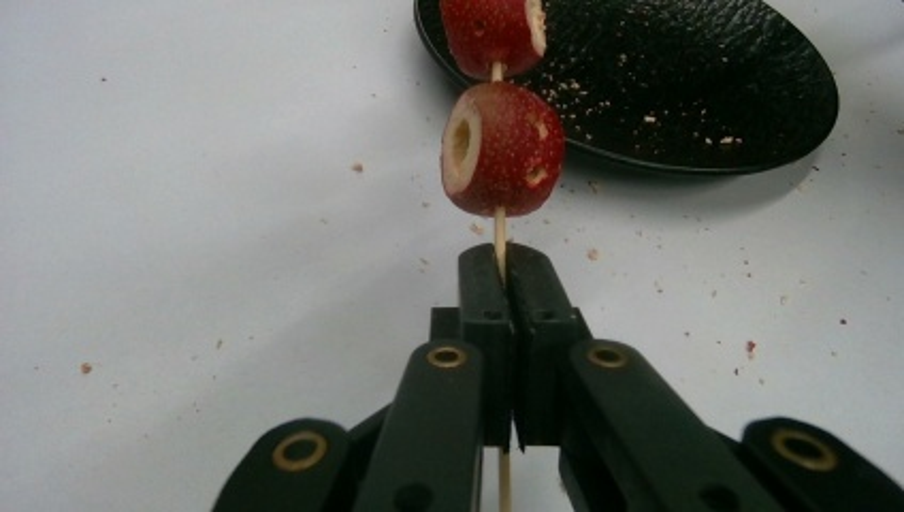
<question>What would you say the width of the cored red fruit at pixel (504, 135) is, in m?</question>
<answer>0.025</answer>
